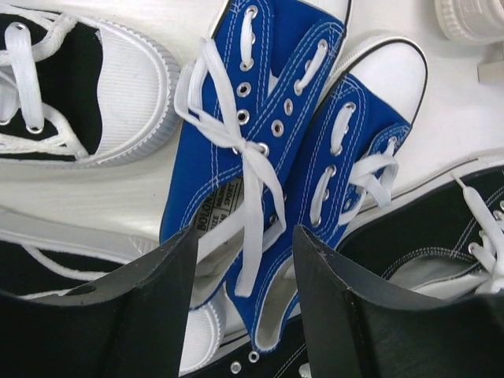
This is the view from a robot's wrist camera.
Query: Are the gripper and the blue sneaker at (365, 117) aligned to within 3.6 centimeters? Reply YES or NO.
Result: NO
